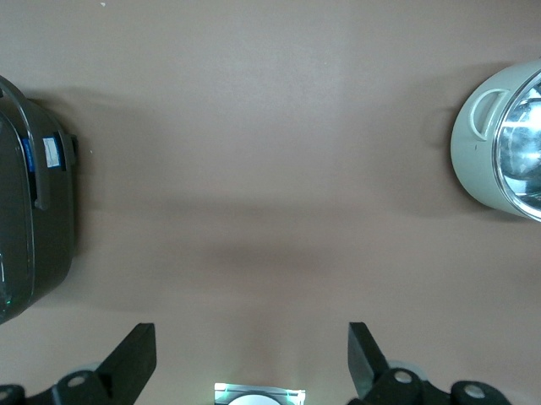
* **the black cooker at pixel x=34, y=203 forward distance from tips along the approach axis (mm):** 300
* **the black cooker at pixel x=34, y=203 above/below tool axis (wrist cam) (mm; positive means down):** -40
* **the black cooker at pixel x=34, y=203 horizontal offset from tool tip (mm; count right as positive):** -329
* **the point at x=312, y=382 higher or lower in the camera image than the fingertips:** lower
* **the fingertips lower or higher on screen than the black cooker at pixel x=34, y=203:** lower
